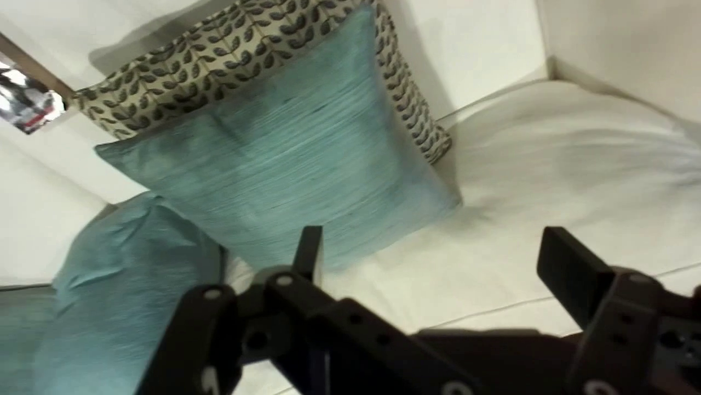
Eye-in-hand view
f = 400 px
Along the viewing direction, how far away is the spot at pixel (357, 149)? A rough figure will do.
48 centimeters

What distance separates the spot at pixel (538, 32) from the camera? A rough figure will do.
71 centimeters

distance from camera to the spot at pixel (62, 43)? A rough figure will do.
60 centimeters

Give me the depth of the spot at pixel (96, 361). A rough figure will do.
68 centimeters

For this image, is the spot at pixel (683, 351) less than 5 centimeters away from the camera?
No

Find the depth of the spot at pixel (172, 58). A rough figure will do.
54 centimeters

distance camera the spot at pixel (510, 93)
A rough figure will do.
77 centimeters

